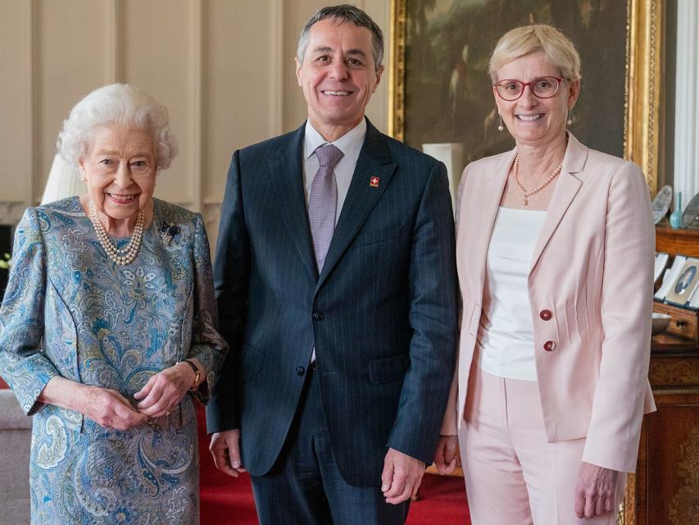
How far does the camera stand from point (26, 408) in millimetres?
2069

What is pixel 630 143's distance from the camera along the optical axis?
4459 mm

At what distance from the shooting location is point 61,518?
209 centimetres

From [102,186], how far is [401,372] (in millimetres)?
881

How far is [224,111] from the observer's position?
7.17m

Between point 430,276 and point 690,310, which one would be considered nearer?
point 430,276

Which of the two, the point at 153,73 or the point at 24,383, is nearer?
the point at 24,383

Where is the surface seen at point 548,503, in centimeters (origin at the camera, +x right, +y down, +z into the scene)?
(48, 58, 215)

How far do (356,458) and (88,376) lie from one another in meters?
0.69

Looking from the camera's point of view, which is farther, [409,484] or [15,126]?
[15,126]

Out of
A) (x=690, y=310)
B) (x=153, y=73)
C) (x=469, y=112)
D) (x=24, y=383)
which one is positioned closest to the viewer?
(x=24, y=383)

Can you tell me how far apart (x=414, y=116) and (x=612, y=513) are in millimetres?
4585

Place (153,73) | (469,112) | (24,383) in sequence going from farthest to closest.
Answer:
(153,73), (469,112), (24,383)

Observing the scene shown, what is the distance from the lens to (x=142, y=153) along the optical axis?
216cm

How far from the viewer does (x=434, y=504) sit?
475 centimetres

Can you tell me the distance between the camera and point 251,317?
238cm

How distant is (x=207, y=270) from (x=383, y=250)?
46cm

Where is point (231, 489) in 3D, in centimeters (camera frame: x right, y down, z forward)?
(-64, 122, 478)

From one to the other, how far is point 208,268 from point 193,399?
34cm

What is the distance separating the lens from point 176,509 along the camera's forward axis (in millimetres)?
2193

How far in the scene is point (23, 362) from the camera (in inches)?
81.6

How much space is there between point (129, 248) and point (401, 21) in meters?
4.67

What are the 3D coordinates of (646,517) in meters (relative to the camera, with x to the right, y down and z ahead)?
(1.13, 0.97, 3.38)
